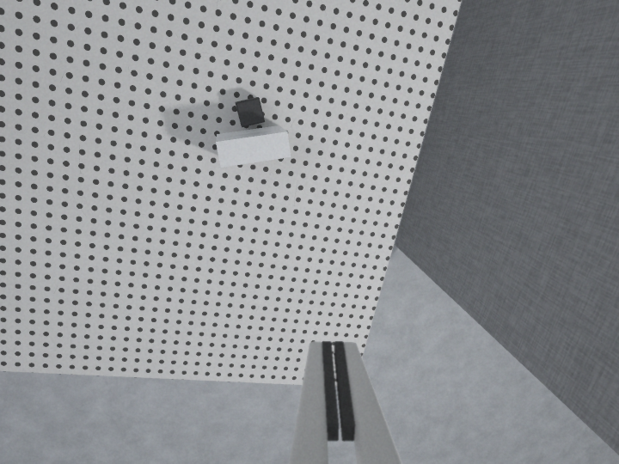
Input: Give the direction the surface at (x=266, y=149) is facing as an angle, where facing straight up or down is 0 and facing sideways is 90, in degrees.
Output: approx. 0°
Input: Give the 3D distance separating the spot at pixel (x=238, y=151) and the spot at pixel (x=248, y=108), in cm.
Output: approx. 5 centimeters
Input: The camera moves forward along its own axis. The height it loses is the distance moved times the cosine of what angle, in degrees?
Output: approx. 22°
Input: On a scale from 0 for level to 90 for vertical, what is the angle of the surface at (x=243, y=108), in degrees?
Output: approx. 1°
